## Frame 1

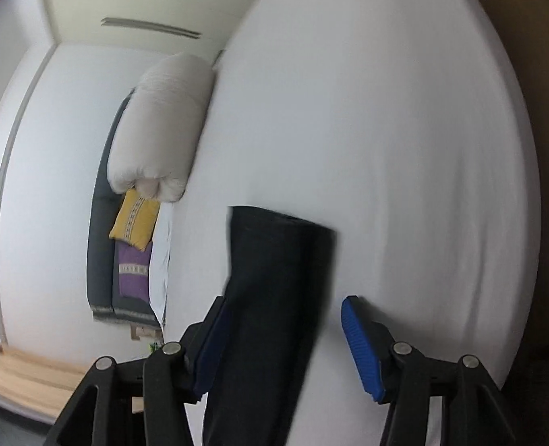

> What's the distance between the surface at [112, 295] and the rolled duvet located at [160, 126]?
145.9 cm
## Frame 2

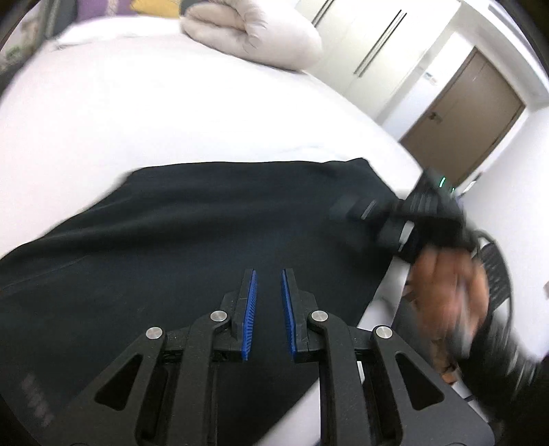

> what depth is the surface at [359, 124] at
77.1 cm
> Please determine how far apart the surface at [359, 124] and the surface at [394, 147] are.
23.1 cm
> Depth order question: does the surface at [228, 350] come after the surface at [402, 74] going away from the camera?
No
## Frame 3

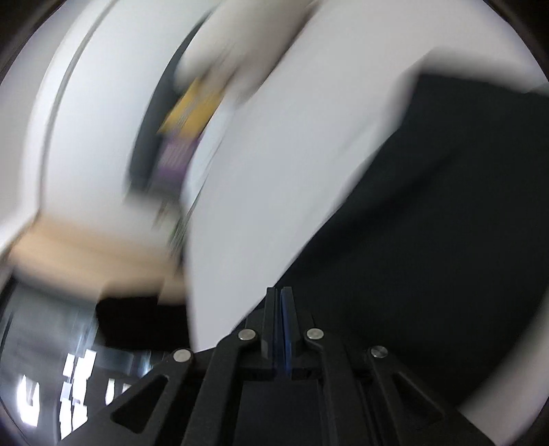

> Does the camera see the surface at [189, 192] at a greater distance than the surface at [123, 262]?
No
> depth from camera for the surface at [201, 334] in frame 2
6.4 cm
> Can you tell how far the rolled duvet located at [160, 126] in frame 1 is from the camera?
61.5 cm
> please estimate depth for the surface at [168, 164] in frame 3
125.7 cm
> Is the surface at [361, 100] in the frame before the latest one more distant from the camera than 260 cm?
No
